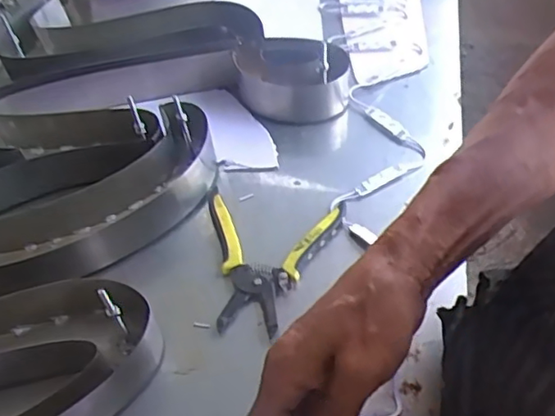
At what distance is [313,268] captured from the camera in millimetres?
564

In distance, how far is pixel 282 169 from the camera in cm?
64.2

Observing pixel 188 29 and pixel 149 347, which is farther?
pixel 188 29

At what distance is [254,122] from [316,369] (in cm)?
42.6

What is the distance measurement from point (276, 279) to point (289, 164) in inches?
6.03

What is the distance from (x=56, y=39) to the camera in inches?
29.68

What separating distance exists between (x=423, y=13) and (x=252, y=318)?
0.49 meters

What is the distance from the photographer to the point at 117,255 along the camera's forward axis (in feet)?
1.89

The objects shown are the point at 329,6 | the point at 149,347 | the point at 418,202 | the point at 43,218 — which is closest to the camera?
the point at 418,202

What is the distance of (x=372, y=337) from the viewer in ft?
0.97

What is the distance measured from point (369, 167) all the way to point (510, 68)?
1576mm

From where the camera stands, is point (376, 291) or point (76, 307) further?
point (76, 307)

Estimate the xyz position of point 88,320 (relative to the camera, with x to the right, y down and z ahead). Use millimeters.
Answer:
(-170, 102, 548)

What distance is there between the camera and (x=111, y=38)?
0.74 metres

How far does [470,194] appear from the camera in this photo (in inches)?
13.51

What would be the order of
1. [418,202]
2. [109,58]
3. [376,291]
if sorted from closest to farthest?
1. [376,291]
2. [418,202]
3. [109,58]

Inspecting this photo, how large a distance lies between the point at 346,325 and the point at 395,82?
48.3 cm

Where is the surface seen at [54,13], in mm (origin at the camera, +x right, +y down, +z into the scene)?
(-283, -248, 777)

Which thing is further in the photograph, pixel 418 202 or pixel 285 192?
pixel 285 192

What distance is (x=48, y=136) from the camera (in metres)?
0.68

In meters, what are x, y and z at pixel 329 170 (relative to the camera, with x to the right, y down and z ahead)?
(0.056, -0.040, 0.642)

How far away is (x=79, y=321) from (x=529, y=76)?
42.4 cm

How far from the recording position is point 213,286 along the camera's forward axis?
55.9cm
